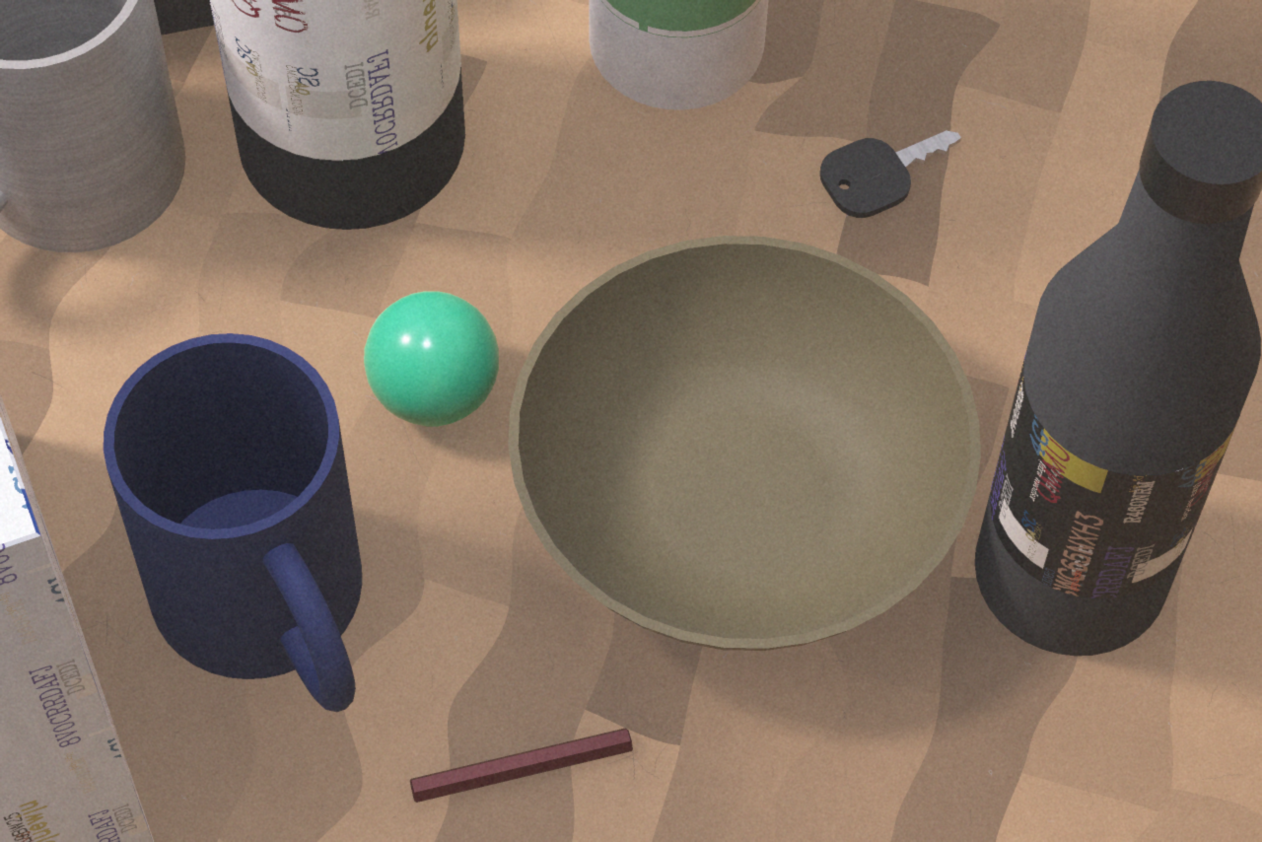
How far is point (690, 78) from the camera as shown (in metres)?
0.949

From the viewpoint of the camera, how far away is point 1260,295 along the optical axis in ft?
3.053

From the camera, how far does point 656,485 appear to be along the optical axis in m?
0.889

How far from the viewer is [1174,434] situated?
74.7 centimetres

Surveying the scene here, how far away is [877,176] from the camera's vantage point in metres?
0.948

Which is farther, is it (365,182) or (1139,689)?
(365,182)

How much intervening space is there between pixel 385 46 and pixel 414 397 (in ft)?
0.349

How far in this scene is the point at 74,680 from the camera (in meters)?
0.688

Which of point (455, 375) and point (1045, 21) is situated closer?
point (455, 375)

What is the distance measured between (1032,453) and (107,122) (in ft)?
0.998

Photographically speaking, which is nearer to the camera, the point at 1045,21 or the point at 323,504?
the point at 323,504

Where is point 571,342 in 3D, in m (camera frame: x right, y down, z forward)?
(-0.018, -0.024, 0.881)

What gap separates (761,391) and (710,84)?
11.5 cm

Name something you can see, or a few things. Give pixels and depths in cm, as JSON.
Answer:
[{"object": "key", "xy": [876, 173], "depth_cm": 94.8}]

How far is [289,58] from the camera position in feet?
2.822

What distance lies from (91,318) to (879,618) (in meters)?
0.270

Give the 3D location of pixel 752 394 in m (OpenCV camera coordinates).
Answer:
(0.038, -0.008, 0.905)

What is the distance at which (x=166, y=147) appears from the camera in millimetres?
922
